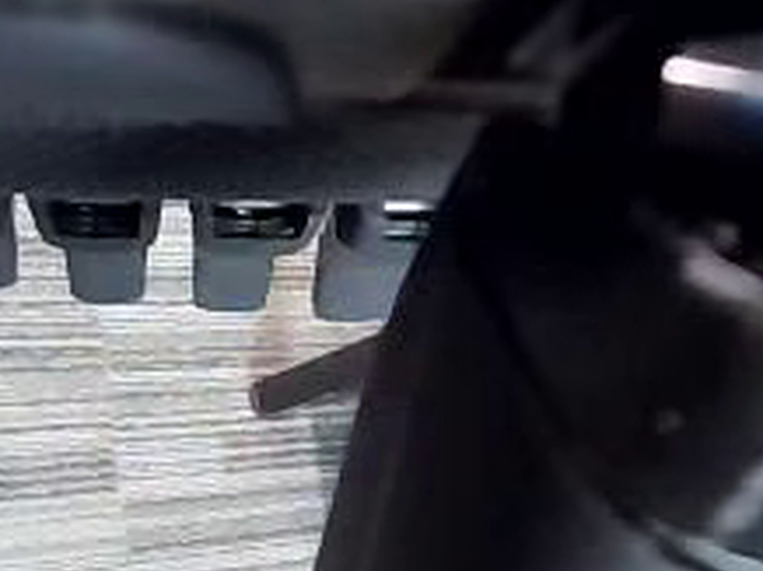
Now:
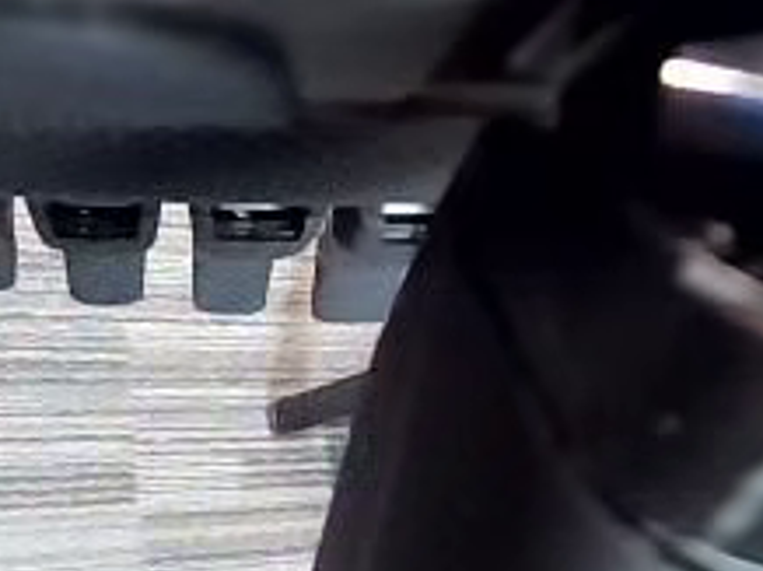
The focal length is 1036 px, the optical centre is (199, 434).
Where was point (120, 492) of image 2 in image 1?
[101, 480]
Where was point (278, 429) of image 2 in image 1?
[260, 410]
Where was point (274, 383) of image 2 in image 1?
[254, 363]
